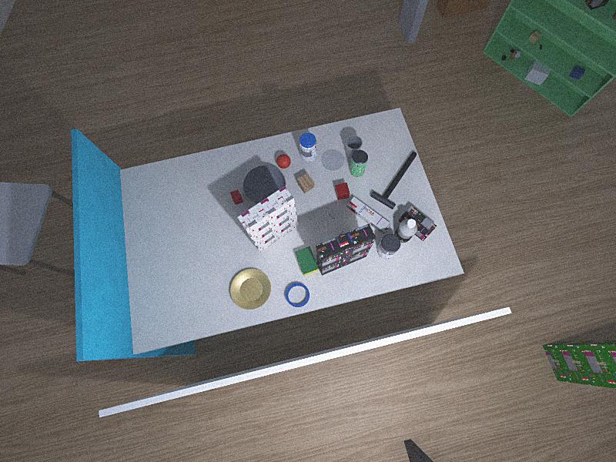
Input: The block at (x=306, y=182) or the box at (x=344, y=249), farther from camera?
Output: block
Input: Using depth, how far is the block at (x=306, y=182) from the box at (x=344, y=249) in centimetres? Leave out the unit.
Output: 43
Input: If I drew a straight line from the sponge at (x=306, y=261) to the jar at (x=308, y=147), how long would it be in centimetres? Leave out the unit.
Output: 47
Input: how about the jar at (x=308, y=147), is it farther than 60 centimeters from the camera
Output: yes
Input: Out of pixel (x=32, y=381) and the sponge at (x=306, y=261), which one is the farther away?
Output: pixel (x=32, y=381)
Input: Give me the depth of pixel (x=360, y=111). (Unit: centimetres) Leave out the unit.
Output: 249
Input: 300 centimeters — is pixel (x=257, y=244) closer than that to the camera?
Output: yes
